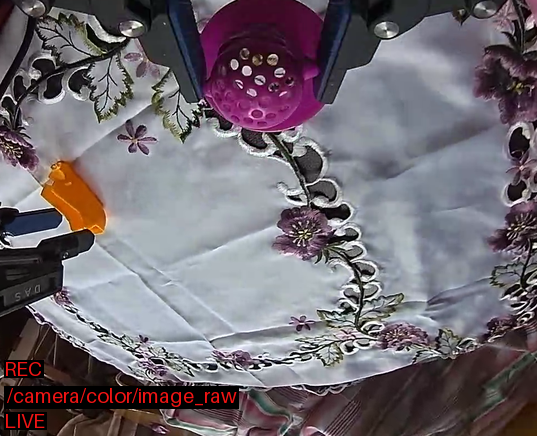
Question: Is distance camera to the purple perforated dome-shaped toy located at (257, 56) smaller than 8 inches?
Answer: yes

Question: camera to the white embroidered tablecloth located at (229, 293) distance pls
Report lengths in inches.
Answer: 13.7

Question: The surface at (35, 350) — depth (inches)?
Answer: 61.0

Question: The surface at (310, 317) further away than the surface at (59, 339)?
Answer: no

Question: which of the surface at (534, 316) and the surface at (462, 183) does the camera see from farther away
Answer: surface at (534, 316)

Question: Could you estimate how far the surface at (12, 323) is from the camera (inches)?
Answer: 67.3

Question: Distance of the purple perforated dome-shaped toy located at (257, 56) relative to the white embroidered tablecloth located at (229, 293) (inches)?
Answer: 11.3

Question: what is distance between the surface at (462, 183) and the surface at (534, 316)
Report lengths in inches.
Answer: 11.3

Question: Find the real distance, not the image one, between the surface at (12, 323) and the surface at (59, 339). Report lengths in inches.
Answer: 20.9

